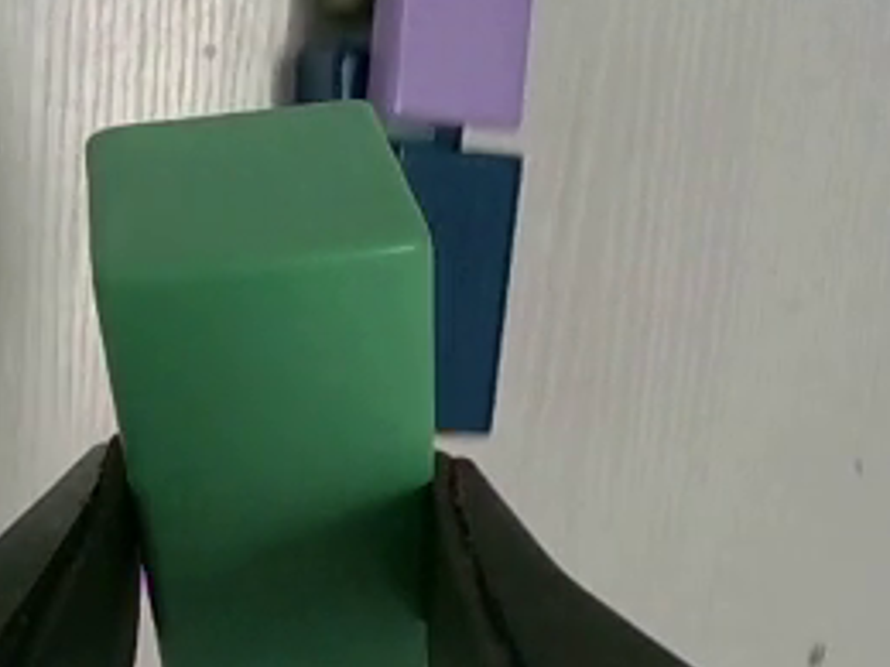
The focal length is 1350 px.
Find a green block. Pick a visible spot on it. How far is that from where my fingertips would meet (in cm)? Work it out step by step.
Where the fingertips would meet: pixel (289, 487), depth ≈ 14.9 cm
Green block: pixel (261, 354), depth ≈ 12.5 cm
Forward = object depth - fingertip depth = 12.5 - 14.9 = -2.4 cm
Right of the fingertips ≈ -0.2 cm
Down from the fingertips ≈ -1.5 cm
Distance = √(forward² + right² + down²) = √((-2.4)² + (-0.2)² + (-1.5)²) = 2.8 cm
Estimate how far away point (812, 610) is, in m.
0.375
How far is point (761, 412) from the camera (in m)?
0.358
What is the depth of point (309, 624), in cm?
14.7
